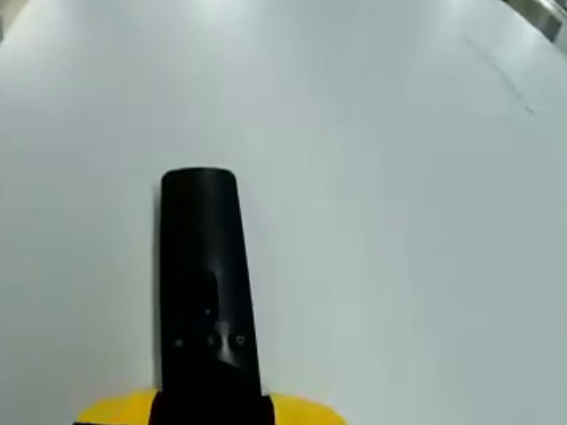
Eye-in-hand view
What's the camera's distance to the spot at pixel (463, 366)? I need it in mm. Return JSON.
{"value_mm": 144}
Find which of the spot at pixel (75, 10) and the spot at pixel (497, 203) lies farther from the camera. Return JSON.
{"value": "spot at pixel (75, 10)"}
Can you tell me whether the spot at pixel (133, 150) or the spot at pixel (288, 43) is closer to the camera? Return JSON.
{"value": "spot at pixel (133, 150)"}
